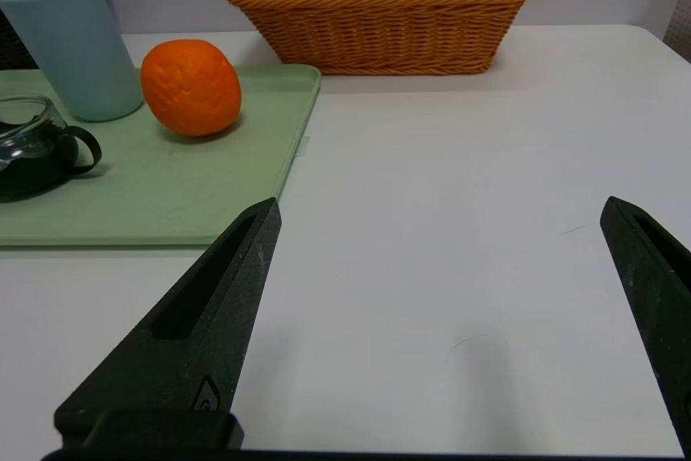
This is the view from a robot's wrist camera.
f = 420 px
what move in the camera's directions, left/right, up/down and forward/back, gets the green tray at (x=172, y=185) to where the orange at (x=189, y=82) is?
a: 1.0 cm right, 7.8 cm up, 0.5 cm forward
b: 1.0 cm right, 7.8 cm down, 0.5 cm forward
a: 1.0 cm right, 7.8 cm up, 0.5 cm forward
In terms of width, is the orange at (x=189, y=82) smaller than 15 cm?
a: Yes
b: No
a: Yes
